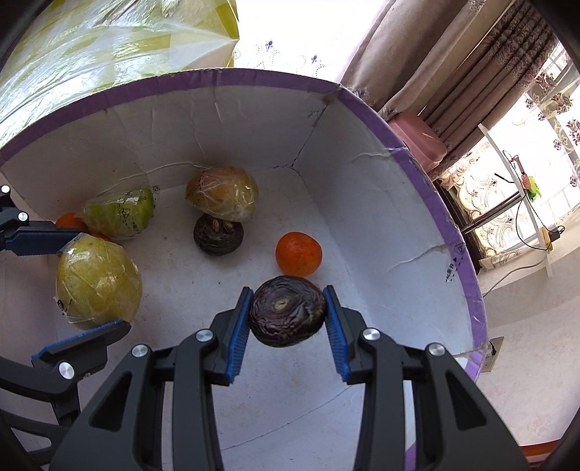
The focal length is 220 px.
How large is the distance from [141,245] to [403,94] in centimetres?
96.4

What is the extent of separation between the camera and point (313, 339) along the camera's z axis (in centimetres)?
17.7

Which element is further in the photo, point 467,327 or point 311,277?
point 311,277

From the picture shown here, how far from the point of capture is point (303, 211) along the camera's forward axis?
0.23 meters

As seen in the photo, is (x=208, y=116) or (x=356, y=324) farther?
(x=208, y=116)

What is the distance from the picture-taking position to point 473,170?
1.08 metres

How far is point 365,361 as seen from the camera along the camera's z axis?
0.07m

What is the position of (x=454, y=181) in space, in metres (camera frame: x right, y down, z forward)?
(1.115, -0.385, 1.175)

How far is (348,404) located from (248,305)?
153mm

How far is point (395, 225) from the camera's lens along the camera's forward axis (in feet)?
0.55

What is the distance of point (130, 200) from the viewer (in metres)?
0.12

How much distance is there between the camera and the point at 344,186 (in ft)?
0.65

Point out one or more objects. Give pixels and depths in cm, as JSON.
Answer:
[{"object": "dark purple fruit", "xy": [286, 312], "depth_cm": 9.9}]

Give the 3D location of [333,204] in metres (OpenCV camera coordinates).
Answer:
(0.044, -0.033, 0.217)

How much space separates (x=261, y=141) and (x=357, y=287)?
16.8 cm

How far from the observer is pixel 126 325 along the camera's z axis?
8.3cm

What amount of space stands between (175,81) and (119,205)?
90 mm

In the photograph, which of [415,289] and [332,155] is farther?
[332,155]
